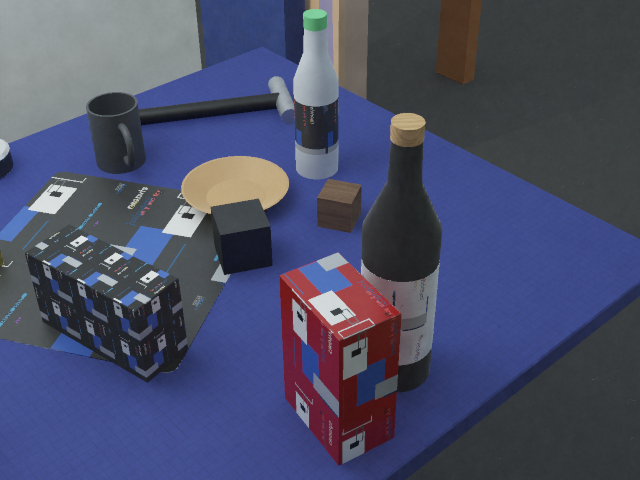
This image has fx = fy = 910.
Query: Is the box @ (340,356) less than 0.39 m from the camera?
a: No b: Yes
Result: a
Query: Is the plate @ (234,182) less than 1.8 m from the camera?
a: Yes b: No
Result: a
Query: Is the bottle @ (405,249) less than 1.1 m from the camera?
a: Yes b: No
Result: a
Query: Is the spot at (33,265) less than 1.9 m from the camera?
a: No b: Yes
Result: b
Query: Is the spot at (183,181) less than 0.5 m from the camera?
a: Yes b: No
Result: b
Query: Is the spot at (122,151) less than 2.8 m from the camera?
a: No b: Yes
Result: b
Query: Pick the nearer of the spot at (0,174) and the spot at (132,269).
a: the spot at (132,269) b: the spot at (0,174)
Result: a
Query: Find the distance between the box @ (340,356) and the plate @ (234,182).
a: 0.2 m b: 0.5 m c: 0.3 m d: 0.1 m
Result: b
